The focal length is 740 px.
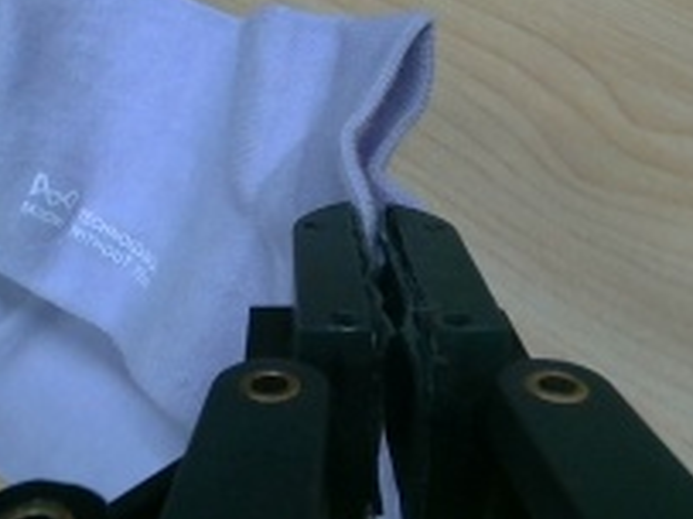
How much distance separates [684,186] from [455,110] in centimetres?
6.7

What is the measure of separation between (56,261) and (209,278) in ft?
0.191

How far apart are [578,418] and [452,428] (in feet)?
0.044

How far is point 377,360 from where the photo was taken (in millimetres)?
77

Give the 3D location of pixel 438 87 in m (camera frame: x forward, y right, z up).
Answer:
(0.229, 0.028, 0.053)

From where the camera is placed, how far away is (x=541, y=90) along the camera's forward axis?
0.740 feet

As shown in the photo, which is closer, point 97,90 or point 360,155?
point 360,155

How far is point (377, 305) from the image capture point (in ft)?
0.286

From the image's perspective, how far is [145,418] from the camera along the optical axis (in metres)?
0.187

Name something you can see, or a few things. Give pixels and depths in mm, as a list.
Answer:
- cuff [384,131]: 116 mm
- sock [110,131]: 169 mm

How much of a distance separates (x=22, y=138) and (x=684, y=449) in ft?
0.562

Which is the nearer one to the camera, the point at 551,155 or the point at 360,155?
the point at 360,155

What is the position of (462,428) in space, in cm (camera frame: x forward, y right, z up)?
(7.5, 1.1, -1.7)

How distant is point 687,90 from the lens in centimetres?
22.2

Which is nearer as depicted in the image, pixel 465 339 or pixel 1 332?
pixel 465 339

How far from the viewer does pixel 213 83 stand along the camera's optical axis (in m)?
0.166

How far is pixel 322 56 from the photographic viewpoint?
0.127 meters

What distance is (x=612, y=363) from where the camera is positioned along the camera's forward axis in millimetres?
190
